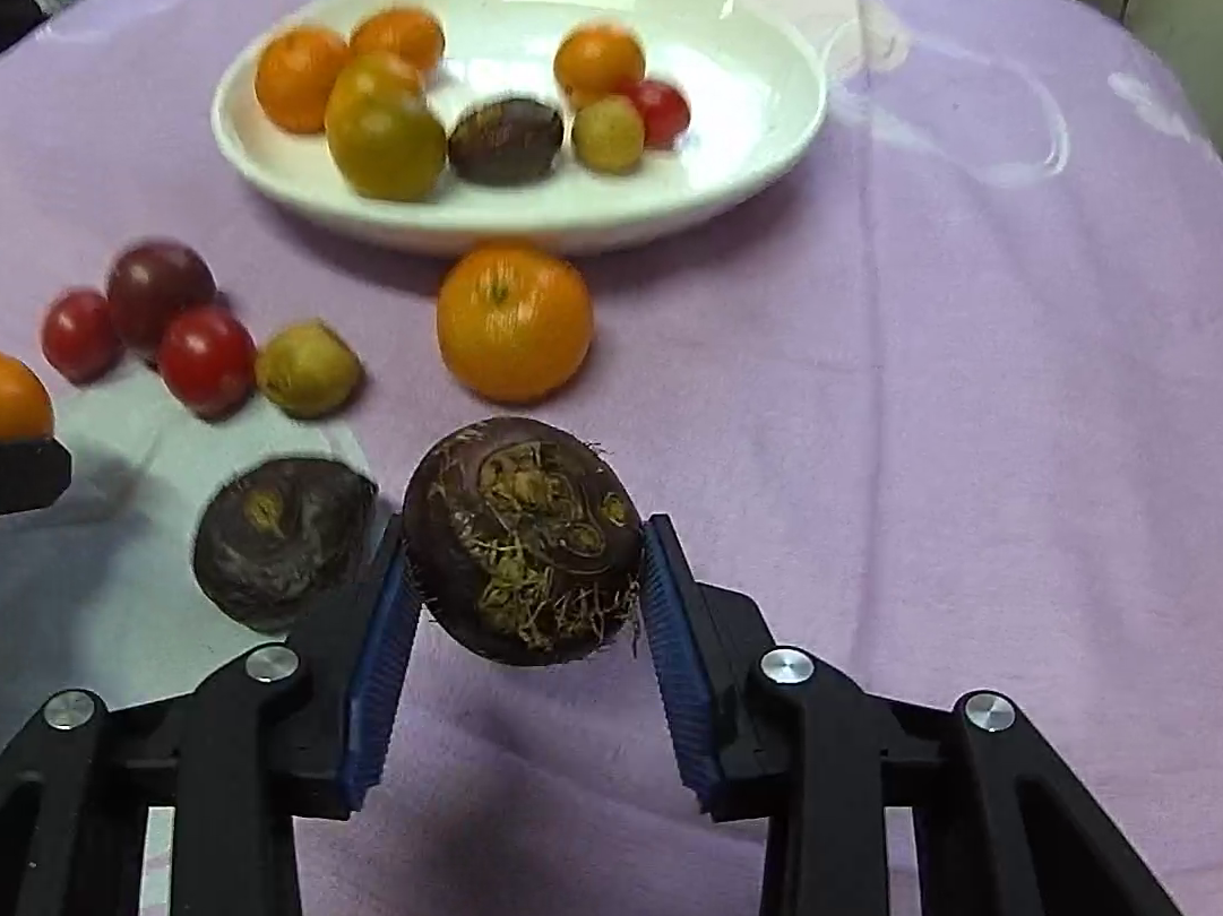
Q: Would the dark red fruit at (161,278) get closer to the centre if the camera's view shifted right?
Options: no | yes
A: no
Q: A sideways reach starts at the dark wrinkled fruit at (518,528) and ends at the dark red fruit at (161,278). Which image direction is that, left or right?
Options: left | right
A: left
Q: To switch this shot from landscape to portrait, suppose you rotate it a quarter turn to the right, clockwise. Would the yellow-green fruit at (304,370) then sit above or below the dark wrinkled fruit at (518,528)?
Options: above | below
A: above
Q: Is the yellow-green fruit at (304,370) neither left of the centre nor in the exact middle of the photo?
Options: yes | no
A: no
